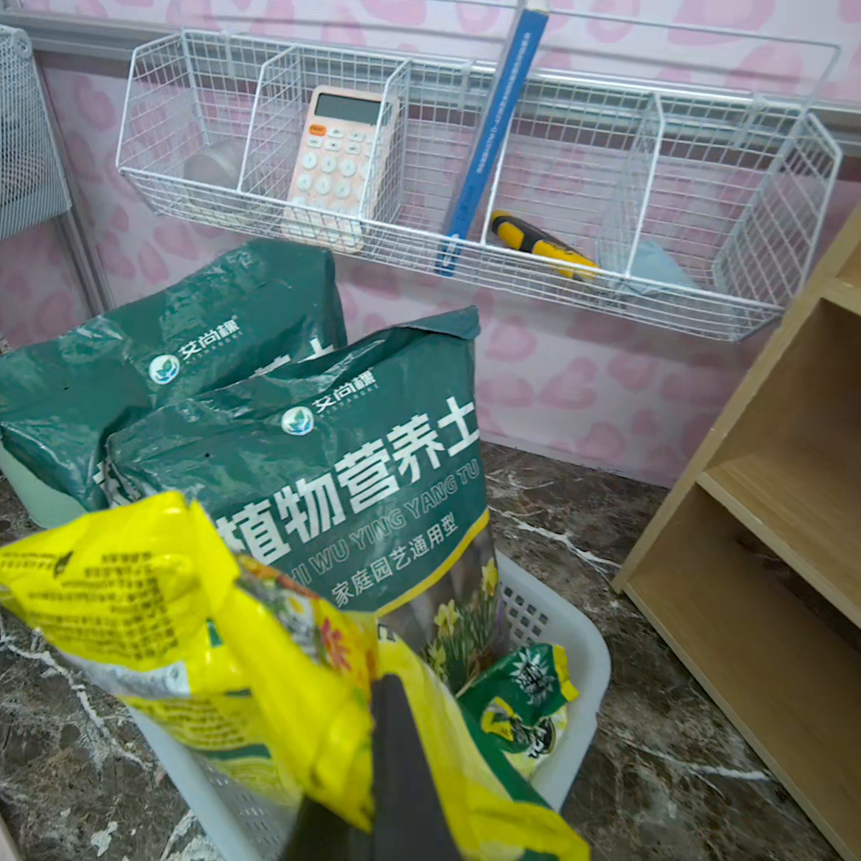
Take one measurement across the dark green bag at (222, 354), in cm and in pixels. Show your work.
True size ≈ 21.9 cm
Edge pixels: (6, 448), (339, 304)
Size in pixels = sqrt((339 - 6)^2 + (448 - 304)^2) = 363 px
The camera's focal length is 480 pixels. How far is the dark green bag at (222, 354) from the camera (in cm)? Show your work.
Depth = focal length * true size / size in pixels = 480 * 21.9 / 363 = 29.0 cm
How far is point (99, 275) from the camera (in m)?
0.760
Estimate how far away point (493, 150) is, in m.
0.366
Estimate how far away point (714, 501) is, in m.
0.439
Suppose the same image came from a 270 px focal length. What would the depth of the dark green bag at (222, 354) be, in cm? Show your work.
Depth = focal length * true size / size in pixels = 270 * 21.9 / 363 = 16.3 cm
